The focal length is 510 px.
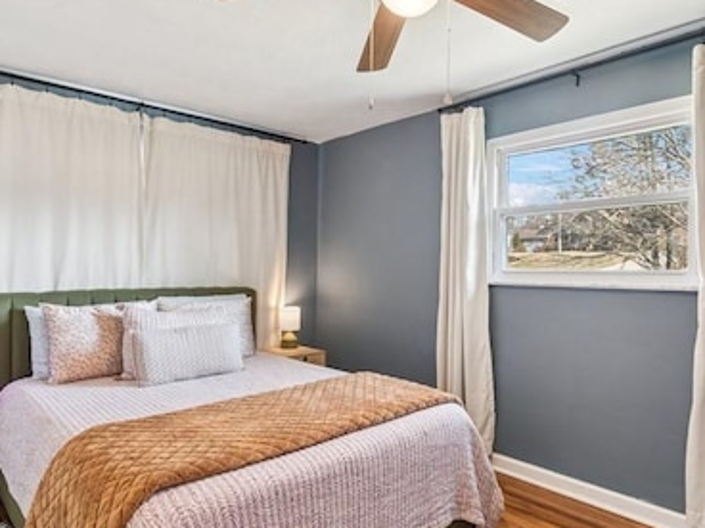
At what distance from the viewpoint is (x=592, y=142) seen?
2.94 m

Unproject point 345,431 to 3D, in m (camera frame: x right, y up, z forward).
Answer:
(-0.03, -0.66, 2.02)

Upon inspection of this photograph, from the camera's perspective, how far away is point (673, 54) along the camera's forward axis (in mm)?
2543

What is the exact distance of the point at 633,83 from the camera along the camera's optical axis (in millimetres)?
2697

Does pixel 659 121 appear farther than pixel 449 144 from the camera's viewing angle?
No

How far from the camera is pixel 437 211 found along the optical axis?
3672 millimetres

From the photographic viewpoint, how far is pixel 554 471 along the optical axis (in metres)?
3.02

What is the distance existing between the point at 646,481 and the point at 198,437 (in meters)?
2.26

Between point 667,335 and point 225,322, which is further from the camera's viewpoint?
point 225,322

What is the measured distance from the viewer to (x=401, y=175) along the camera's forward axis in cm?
395

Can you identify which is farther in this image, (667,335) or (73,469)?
(667,335)

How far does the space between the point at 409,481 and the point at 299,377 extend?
102 cm

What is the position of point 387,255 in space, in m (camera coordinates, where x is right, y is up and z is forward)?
(0.28, 0.07, 4.05)

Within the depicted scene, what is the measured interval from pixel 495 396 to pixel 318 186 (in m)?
2.45

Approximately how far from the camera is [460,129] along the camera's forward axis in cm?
341

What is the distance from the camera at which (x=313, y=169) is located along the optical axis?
4.71m

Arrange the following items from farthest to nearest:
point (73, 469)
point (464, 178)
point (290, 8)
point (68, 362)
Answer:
point (464, 178)
point (68, 362)
point (290, 8)
point (73, 469)

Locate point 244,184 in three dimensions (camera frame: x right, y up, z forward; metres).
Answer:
(-0.87, 0.64, 4.15)

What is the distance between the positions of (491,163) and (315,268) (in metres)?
1.99

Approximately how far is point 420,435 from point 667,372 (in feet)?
4.46

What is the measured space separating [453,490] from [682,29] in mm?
2434

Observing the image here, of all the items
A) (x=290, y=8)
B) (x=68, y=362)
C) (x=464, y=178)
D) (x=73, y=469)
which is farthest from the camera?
(x=464, y=178)

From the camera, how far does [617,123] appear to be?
109 inches
